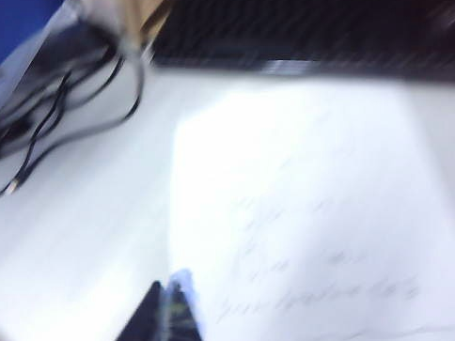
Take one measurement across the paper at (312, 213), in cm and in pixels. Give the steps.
Real size ≈ 21.5 cm
Edges: (171, 213), (454, 213)
Size in the image = 454 - 171 = 283 px
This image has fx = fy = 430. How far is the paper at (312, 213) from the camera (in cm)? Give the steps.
Depth = focal length · real size / size in the image = 430 · 21.5 / 283 = 32.7 cm
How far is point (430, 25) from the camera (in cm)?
34.5
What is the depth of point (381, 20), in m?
0.369
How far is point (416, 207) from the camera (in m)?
0.300
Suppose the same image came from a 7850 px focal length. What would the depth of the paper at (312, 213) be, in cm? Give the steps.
Depth = focal length · real size / size in the image = 7850 · 21.5 / 283 = 596.4 cm
